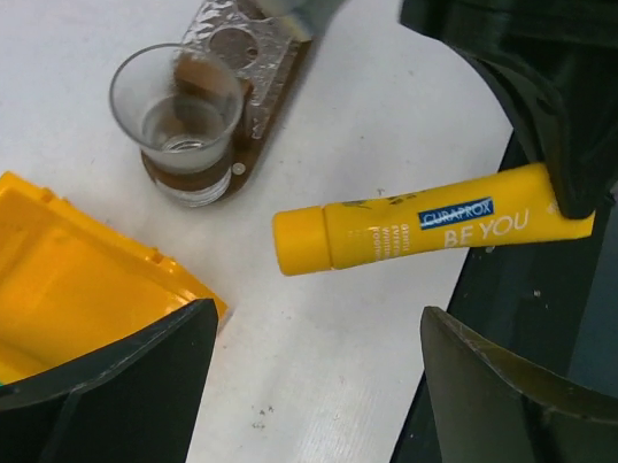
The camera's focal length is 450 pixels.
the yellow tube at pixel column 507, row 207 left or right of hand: Right.
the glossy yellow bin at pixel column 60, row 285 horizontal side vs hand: Left.
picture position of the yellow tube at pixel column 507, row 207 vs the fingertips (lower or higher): Higher.
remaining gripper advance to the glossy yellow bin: 13.5 centimeters.
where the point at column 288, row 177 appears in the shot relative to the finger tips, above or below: Above.
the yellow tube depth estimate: 18.8 centimeters.
